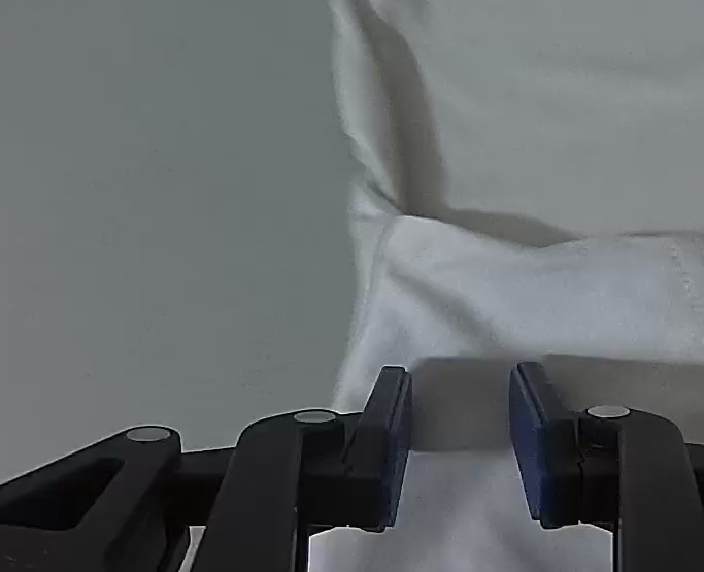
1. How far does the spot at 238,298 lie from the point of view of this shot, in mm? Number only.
211
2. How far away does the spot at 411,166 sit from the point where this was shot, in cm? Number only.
21.4
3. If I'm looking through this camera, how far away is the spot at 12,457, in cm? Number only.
21.0
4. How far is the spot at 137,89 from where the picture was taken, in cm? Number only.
29.3
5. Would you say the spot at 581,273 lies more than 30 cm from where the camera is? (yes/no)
No
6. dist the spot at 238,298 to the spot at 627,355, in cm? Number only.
10.6
